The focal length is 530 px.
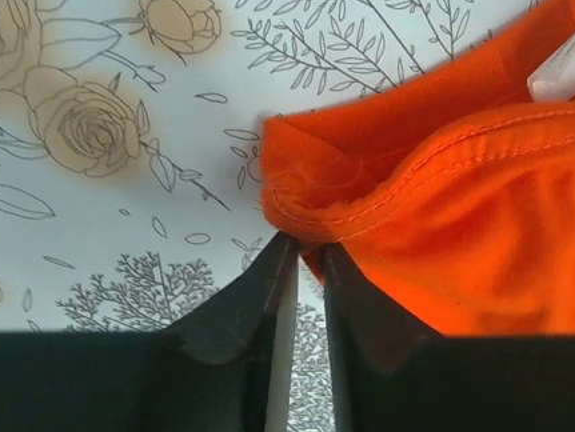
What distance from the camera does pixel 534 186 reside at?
15.9cm

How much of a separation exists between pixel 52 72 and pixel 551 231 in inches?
6.06

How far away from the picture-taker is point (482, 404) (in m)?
0.030

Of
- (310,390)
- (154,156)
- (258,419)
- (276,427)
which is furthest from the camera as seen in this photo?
(310,390)

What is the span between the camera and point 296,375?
196 millimetres

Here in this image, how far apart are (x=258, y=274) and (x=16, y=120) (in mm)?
82

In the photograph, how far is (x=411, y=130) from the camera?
157mm

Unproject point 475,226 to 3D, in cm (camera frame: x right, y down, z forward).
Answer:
(5.8, 0.3, 16.0)

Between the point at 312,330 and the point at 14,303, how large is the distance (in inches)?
3.81

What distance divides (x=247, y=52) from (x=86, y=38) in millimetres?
42

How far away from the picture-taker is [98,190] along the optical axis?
15.3 centimetres

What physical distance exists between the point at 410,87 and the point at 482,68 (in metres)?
0.023

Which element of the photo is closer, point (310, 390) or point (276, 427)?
point (276, 427)

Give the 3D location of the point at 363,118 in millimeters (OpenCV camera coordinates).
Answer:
(23, -29, 154)

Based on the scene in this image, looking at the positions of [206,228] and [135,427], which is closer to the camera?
[135,427]

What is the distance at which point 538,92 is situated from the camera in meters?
0.152

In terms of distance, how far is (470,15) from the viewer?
5.75 inches

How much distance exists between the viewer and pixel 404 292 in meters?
0.165

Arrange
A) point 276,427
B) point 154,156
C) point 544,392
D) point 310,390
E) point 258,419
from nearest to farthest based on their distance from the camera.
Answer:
point 544,392, point 258,419, point 276,427, point 154,156, point 310,390

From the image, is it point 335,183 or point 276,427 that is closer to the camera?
point 276,427

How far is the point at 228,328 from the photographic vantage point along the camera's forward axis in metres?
0.083

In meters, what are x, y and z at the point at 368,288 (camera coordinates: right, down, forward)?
(0.016, 0.014, 0.101)

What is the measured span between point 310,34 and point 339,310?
0.273 ft
